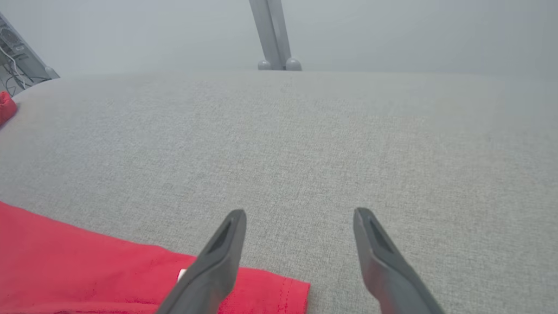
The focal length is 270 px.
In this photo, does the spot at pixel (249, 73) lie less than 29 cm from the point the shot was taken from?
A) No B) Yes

A

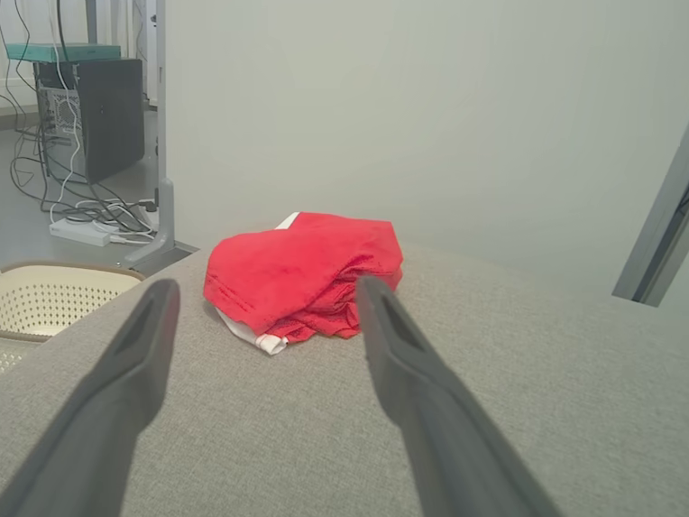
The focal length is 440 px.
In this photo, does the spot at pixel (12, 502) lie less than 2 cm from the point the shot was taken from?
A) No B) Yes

A

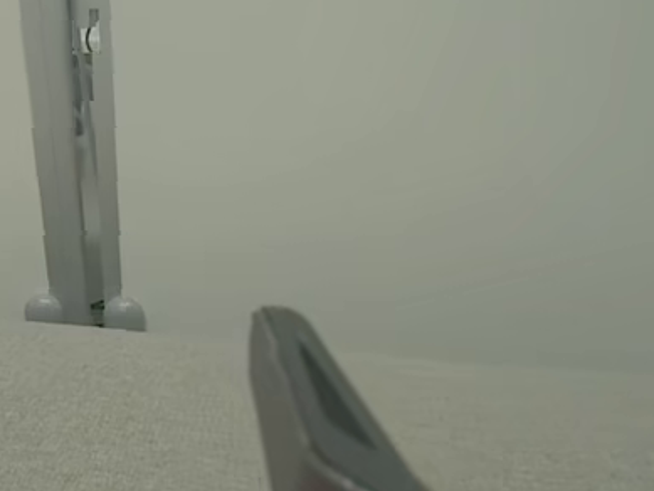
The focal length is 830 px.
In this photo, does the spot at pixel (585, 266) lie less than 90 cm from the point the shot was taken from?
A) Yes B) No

A

